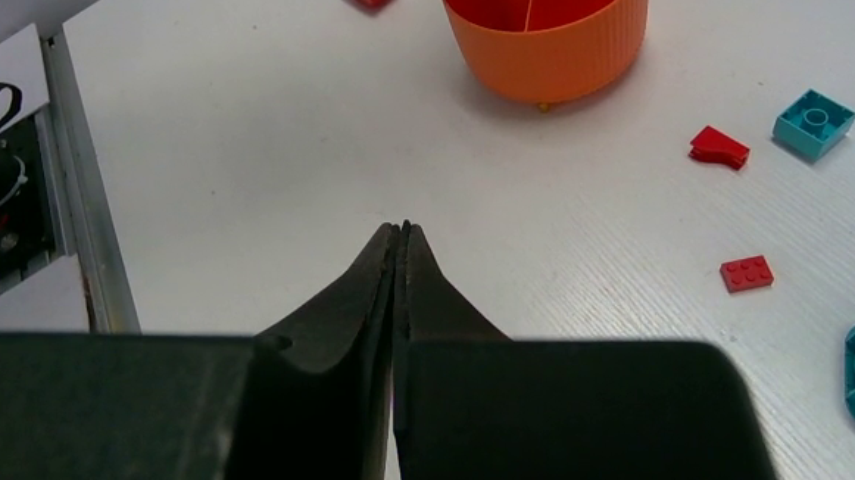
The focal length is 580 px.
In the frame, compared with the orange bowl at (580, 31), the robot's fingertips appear lower.
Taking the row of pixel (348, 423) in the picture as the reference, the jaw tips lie above it.
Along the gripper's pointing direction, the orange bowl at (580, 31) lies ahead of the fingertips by 22.3 cm.
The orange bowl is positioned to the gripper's right.
